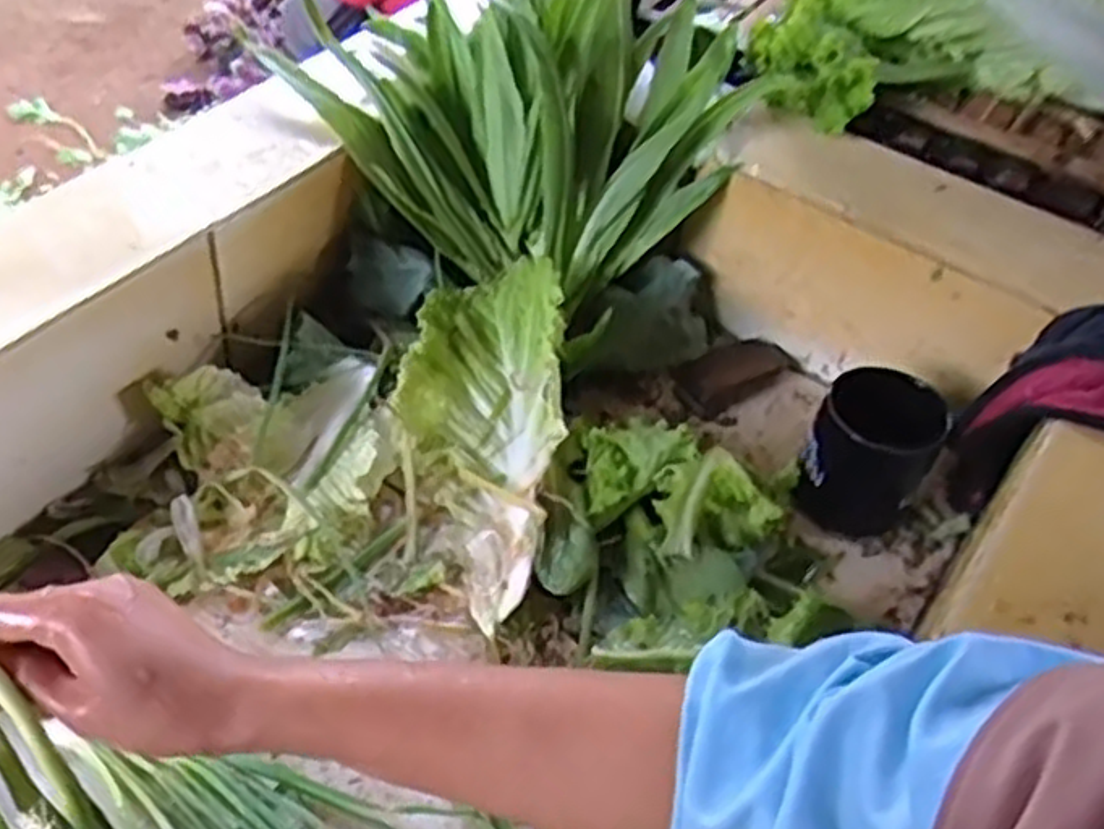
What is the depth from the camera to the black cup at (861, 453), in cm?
72.7
